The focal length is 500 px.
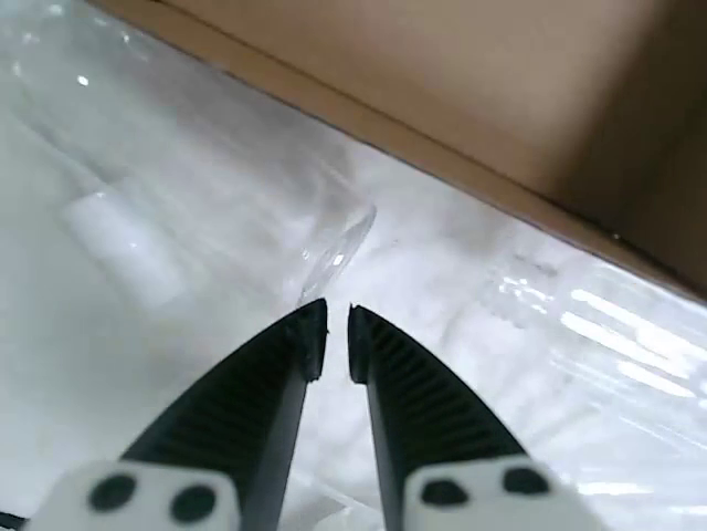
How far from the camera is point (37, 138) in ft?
0.50

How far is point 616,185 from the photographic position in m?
0.15

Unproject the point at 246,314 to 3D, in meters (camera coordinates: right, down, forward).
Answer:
(-0.039, 0.017, 0.169)

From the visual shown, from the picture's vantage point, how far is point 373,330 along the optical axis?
12.9 centimetres

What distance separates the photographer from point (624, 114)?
141 millimetres

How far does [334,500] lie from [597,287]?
4.88 inches

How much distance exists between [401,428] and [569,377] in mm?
101

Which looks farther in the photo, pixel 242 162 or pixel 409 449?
pixel 242 162

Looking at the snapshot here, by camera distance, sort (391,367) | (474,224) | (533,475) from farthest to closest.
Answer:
(474,224) > (391,367) > (533,475)

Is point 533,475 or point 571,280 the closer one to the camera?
point 533,475

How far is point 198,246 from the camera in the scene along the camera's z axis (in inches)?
6.35

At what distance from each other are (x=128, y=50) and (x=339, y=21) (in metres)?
0.06

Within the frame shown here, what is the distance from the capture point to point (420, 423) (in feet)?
0.31

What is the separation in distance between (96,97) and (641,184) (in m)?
0.16

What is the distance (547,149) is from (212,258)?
0.355 ft

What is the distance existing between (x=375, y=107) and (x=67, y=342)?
5.20 inches

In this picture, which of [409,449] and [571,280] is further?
[571,280]

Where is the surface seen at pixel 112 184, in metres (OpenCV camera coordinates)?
(-0.077, -0.025, 0.155)

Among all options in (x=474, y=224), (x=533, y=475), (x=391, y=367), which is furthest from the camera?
(x=474, y=224)

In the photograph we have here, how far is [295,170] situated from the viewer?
153 millimetres

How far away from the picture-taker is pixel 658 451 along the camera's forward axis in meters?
0.18

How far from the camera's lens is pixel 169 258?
6.42 inches

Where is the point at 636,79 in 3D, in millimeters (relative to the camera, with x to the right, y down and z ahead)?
(76, -52, 138)
